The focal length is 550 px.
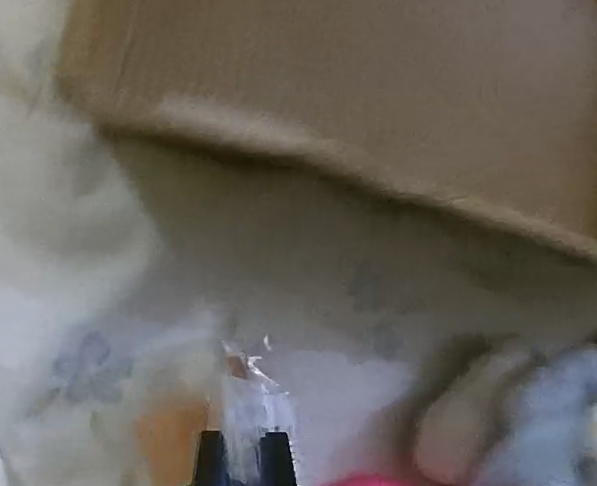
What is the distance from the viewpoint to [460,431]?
15.9 centimetres

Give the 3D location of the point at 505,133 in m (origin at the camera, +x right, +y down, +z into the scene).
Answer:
(0.085, -0.046, 0.212)

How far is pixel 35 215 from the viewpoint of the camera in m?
0.146

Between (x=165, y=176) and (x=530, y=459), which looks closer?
(x=530, y=459)

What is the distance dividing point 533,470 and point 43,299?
148mm

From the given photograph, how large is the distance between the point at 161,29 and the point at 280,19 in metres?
0.040

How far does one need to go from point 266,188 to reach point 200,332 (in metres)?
0.050

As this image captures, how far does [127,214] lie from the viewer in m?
0.155

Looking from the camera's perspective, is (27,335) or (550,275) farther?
(550,275)

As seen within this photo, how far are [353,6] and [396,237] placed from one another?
0.277ft

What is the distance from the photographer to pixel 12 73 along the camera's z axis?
15.1 cm

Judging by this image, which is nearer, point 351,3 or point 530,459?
point 530,459

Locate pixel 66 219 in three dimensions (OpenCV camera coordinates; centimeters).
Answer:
(-6.7, -0.8, 14.9)

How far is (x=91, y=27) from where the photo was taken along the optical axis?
7.3cm

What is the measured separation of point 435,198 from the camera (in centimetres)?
9.5

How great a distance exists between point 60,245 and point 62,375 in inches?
1.48

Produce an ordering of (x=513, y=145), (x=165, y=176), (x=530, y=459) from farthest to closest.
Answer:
(x=513, y=145)
(x=165, y=176)
(x=530, y=459)

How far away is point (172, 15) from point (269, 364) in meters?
0.117

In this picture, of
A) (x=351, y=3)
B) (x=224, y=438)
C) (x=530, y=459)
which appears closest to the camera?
(x=224, y=438)

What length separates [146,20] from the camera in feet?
0.542

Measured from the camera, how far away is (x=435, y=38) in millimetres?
197

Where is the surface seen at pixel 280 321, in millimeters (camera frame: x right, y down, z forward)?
(-5, 24, 170)

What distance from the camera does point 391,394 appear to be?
0.594ft
